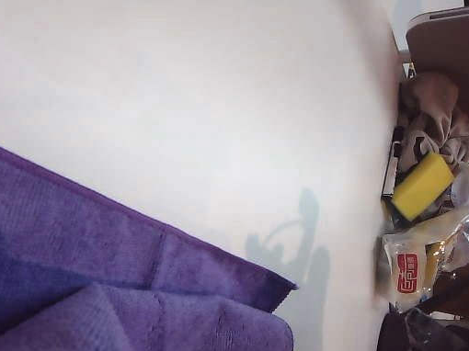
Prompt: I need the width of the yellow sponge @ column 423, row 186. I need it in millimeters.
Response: About 70 millimetres.

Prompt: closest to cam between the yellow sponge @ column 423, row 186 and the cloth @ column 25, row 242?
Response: The cloth.

